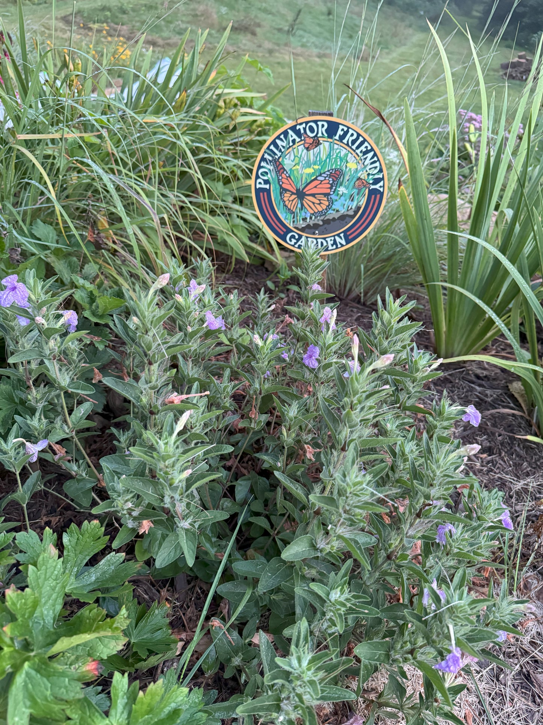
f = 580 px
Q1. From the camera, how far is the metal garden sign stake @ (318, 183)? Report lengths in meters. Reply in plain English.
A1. The depth of the metal garden sign stake @ (318, 183) is 0.965 meters.

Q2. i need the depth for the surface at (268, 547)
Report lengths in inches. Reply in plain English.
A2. Relative to the camera, the surface at (268, 547) sits at a depth of 28.6 inches.

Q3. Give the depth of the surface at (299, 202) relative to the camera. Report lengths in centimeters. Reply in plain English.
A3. The depth of the surface at (299, 202) is 96.8 centimeters.

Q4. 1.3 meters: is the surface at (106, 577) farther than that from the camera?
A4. no

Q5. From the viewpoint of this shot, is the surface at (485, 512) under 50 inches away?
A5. yes

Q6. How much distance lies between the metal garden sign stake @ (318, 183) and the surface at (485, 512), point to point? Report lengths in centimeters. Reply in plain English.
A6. The real-world distance between the metal garden sign stake @ (318, 183) and the surface at (485, 512) is approximately 58.7 centimeters.

